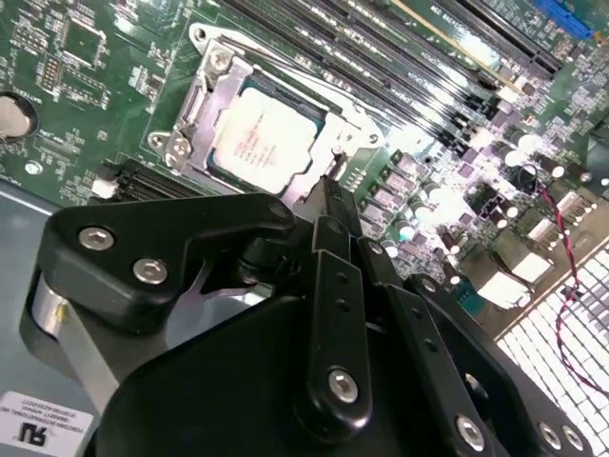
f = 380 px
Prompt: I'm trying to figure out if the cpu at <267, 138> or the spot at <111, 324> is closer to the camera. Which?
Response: spot at <111, 324>

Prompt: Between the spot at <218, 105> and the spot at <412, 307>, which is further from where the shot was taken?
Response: spot at <218, 105>

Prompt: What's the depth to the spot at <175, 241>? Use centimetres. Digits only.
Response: 8.3

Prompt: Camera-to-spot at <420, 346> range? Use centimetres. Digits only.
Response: 8.4

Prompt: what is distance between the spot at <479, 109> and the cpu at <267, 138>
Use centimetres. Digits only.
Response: 10.0

